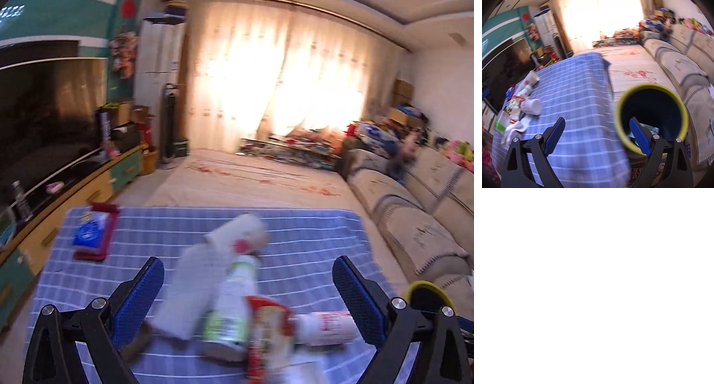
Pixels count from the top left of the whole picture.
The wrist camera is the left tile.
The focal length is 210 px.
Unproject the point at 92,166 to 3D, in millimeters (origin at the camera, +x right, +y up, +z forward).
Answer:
(-1133, 215, 1338)

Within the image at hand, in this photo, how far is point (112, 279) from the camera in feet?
0.861

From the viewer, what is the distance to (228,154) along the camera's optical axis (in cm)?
246.5

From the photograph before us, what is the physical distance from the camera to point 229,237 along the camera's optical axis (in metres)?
0.312

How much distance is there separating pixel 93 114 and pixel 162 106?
0.828 metres

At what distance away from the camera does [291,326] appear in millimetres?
210

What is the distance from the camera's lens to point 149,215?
0.380 m

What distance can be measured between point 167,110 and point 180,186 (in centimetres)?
101.0

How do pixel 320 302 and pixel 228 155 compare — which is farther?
pixel 228 155

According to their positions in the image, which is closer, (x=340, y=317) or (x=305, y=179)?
(x=340, y=317)

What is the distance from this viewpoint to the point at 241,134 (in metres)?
2.720

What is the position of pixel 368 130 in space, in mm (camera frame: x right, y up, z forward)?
(1466, 716, 1936)

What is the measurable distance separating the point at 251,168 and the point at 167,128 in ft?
3.481

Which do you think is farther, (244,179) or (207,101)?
(207,101)

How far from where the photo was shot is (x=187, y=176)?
1802 mm

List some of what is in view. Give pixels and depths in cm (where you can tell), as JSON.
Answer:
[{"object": "TV cabinet", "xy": [44, 196]}, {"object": "blue checked tablecloth", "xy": [308, 247], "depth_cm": 38.7}, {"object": "paper cup", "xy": [241, 233], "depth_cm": 31.8}, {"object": "white cup", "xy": [329, 328], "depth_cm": 18.9}, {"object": "red-green snack bag", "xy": [271, 331], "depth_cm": 18.8}, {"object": "white-green bottle", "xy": [237, 298], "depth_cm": 22.4}]

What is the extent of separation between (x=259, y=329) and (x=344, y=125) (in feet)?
9.622

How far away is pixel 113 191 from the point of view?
152.8cm
